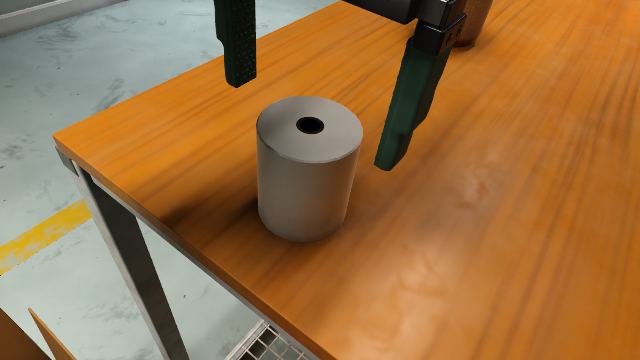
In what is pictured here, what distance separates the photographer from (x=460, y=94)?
44.4 cm

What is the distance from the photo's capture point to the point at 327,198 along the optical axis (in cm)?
25.3

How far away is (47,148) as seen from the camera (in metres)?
1.519

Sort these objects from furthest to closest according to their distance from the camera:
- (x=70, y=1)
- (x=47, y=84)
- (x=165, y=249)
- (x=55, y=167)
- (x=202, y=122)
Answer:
(x=70, y=1) > (x=47, y=84) > (x=55, y=167) > (x=165, y=249) > (x=202, y=122)

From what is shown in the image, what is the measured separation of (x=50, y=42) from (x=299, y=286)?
2404 mm

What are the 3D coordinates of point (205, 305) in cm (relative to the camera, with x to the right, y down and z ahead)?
(-33.2, 36.4, 114.2)

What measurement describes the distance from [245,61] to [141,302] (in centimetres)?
41.5

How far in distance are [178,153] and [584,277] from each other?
329mm

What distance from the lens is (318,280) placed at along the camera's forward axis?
0.863ft

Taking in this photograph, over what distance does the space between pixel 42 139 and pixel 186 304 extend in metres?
0.970

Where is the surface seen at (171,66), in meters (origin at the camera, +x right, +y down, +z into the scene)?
(-0.756, -0.578, 2.004)

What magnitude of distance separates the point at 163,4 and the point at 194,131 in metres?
2.546

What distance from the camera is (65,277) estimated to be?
45.68 inches

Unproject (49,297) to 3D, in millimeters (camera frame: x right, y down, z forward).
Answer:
(-766, 333, 1114)

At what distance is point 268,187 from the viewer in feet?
0.839

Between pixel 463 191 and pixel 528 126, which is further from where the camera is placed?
pixel 528 126

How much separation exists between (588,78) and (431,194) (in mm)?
333

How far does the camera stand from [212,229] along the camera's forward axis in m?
0.283

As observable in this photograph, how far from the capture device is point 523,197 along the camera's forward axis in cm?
33.7

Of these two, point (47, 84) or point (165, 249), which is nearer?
point (165, 249)

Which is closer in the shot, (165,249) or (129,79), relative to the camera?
(165,249)

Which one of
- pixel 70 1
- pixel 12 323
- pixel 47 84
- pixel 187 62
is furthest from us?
pixel 70 1

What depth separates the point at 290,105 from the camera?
0.860ft
